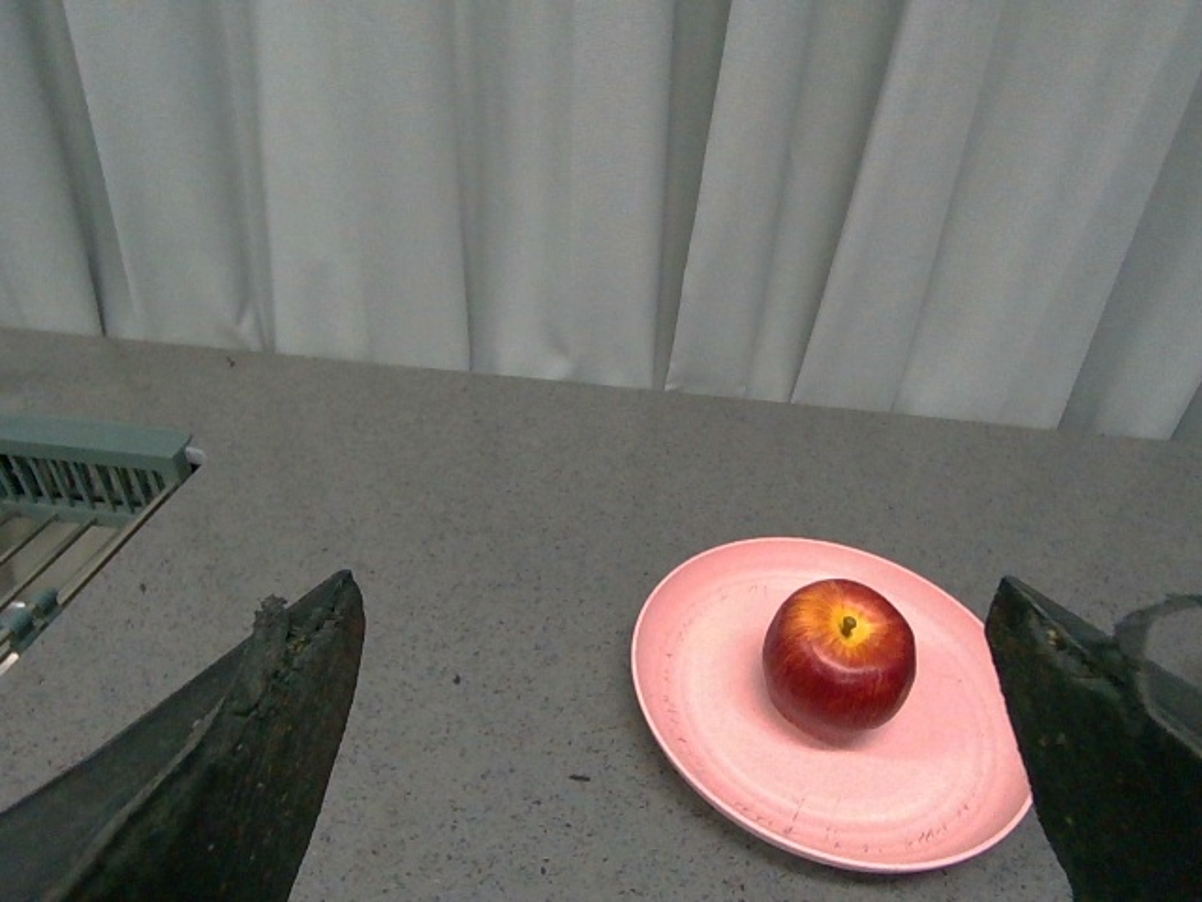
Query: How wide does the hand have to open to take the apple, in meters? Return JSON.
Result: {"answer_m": 0.074}
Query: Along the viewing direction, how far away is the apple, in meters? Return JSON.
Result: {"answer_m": 0.378}
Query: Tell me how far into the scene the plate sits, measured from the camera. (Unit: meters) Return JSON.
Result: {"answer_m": 0.391}
